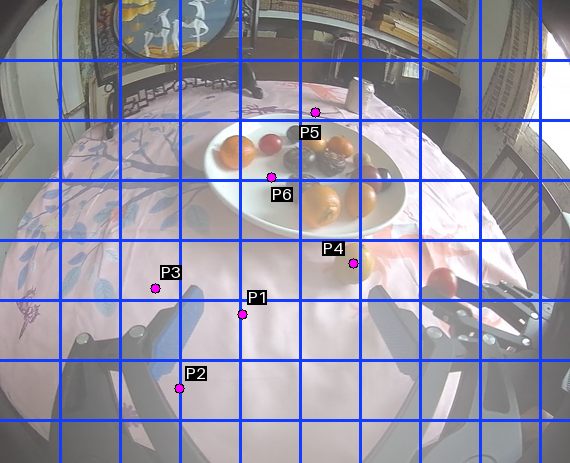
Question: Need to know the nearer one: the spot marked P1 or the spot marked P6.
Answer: The spot marked P1, I think.

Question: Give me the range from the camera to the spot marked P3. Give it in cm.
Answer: The camera is 16.5cm from the spot marked P3.

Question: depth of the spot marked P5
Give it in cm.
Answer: The depth is 43.8cm.

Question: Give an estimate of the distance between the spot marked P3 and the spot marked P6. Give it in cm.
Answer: 18.2cm

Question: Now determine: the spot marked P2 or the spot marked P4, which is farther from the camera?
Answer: the spot marked P4

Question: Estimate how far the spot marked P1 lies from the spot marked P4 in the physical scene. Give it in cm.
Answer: Somewhere around 10.2cm.

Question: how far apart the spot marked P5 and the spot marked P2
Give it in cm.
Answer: ~51.6cm

